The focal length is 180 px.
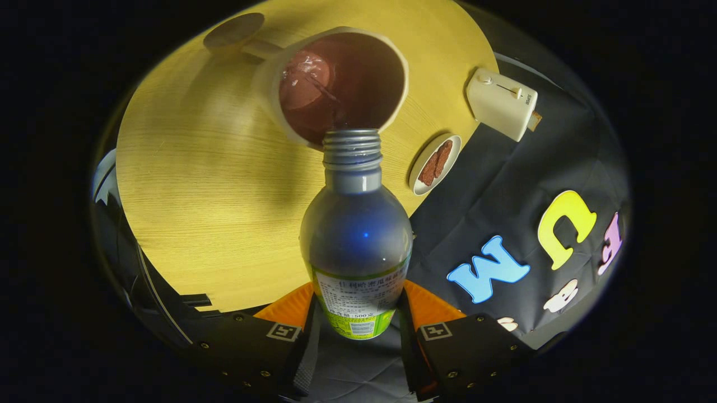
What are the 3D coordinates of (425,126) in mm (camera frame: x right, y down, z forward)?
(122, -186, 312)

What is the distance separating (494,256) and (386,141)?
0.64 metres

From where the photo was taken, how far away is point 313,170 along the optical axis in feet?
0.78

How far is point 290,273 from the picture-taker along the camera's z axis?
40.5 cm

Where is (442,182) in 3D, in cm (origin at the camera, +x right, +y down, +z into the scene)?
(31.1, -12.0, 66.9)

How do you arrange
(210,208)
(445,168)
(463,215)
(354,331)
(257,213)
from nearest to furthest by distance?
1. (354,331)
2. (210,208)
3. (257,213)
4. (445,168)
5. (463,215)

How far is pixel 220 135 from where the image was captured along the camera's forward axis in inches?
5.06

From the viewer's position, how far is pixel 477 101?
0.901ft

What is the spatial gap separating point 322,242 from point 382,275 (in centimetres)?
3.3

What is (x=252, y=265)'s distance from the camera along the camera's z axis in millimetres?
297

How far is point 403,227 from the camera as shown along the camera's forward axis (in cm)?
8.5

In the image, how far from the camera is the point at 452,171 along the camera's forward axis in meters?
0.64

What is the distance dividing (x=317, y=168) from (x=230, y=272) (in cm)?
28.6

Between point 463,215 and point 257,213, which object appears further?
point 463,215

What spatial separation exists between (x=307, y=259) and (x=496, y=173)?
2.336ft

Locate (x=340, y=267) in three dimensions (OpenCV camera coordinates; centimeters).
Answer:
(-1.0, 2.9, 7.6)

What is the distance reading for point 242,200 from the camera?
201 millimetres

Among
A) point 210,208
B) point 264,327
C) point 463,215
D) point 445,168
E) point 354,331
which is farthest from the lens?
point 463,215

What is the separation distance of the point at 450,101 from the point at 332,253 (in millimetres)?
405

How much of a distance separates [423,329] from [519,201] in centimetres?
69.4

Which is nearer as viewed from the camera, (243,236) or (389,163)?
(243,236)

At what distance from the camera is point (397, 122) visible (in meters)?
0.26

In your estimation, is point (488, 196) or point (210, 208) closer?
point (210, 208)
